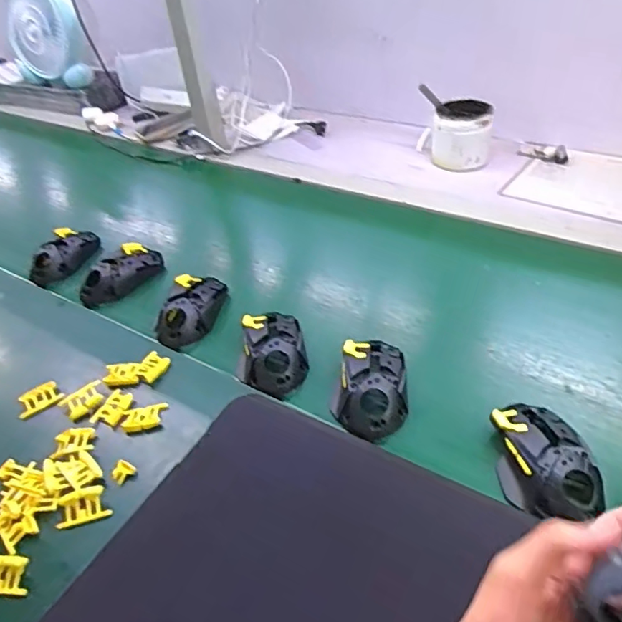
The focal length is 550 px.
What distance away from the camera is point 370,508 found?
0.668 m

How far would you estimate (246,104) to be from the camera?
43.61 inches

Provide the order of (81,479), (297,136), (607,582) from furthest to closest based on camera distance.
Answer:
(297,136)
(81,479)
(607,582)

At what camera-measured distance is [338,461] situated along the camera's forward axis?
25.63 inches

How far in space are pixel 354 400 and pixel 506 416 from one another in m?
0.138

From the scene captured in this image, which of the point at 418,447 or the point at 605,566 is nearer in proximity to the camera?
the point at 605,566

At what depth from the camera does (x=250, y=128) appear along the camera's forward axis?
108.2cm

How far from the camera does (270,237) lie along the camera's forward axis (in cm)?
125.0

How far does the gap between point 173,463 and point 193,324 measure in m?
0.182

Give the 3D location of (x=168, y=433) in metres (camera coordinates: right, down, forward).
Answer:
(-0.140, 0.120, 0.550)

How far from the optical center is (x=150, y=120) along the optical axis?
48.68 inches

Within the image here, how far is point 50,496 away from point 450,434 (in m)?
0.366

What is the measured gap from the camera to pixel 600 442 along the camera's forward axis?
0.477 meters

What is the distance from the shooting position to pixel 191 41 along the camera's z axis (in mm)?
921

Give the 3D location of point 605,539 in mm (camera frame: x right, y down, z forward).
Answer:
(154, 119, 287)

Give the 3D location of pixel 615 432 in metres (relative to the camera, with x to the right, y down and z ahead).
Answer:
(0.272, 0.108, 0.485)

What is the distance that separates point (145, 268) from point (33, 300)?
15.0 cm

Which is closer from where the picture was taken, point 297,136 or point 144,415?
point 144,415

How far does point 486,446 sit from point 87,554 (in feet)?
1.146

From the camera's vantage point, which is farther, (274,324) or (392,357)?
(274,324)

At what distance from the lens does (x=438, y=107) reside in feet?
2.905

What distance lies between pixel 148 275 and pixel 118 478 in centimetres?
33.0

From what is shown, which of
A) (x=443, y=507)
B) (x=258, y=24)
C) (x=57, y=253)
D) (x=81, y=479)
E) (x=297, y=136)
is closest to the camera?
(x=81, y=479)
